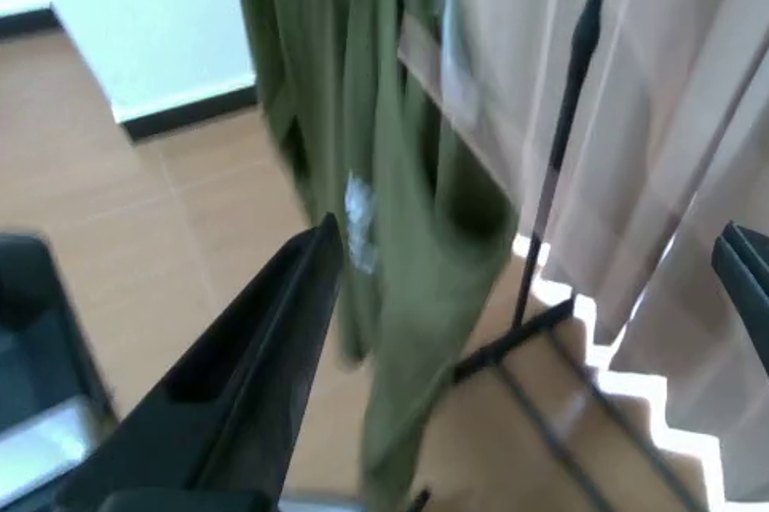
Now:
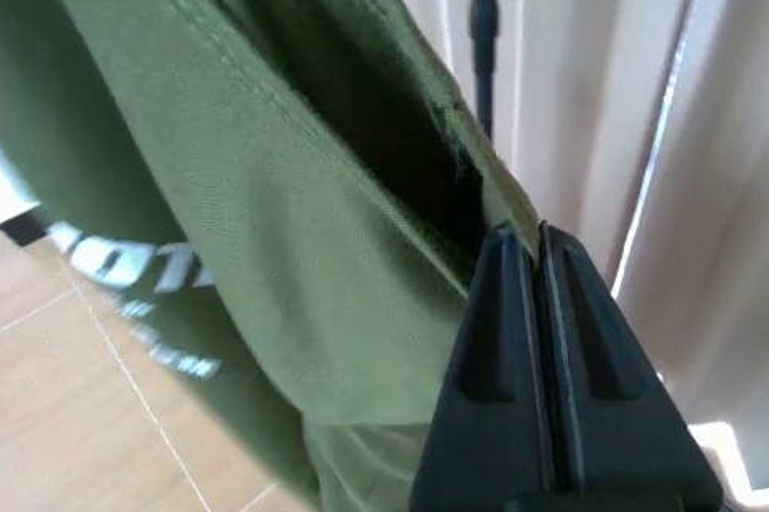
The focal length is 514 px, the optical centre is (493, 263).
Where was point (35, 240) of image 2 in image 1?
[145, 142]
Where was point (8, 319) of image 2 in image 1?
[113, 206]
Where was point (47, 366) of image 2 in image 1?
[137, 252]
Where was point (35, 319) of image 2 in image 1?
[134, 211]
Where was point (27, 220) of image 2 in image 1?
[142, 124]
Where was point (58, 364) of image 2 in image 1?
[146, 253]
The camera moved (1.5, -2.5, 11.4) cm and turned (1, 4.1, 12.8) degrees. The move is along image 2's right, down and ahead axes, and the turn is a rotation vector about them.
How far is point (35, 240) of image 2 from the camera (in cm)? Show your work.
In image 1: (145, 142)
Lens distortion: too large to triangulate
Depth by eye ≈ 142.2 cm
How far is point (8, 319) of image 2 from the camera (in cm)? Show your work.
In image 1: (113, 206)
Lens distortion: too large to triangulate
Depth by eye ≈ 127.9 cm
